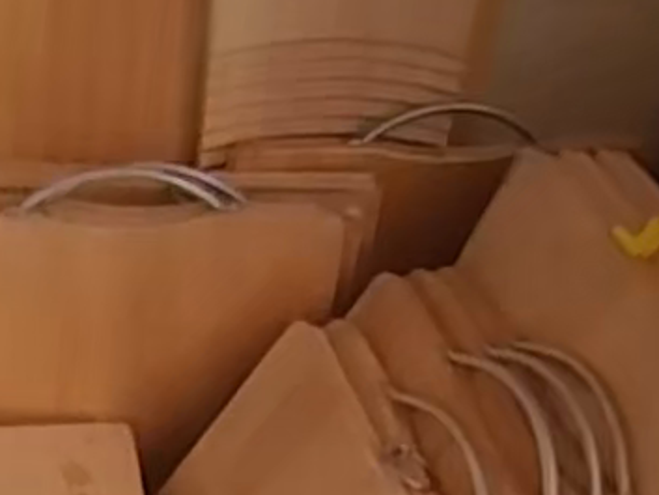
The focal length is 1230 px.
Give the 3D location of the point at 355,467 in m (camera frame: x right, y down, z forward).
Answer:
(0.013, 0.111, 0.625)

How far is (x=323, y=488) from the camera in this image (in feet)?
2.100

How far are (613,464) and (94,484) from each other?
0.953 ft

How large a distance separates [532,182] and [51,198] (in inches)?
10.63

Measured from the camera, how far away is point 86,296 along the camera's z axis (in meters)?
0.712

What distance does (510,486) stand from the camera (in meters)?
0.596

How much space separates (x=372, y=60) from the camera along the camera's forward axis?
0.774 metres

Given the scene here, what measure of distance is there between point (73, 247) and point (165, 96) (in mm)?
119

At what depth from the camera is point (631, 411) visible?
61.3 centimetres

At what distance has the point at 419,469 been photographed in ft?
2.061

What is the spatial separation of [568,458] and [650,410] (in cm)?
4.5

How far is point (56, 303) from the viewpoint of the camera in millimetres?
711

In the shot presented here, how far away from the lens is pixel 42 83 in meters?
0.734

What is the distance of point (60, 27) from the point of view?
2.366 feet

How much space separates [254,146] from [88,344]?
0.158 meters

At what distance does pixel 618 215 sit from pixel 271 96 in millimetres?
227

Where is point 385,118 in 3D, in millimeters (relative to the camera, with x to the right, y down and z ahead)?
(34, -82, 796)

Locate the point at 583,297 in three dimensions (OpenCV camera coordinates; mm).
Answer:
(129, 26, 656)
